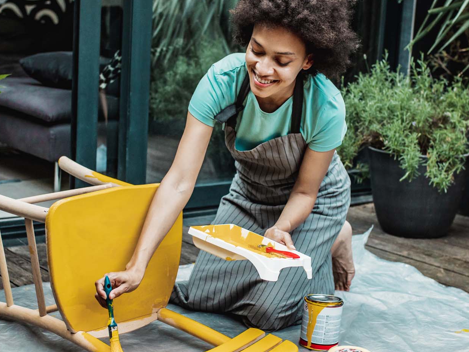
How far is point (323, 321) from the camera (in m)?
2.094
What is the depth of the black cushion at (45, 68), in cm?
366.8
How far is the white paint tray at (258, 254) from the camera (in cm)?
188.9
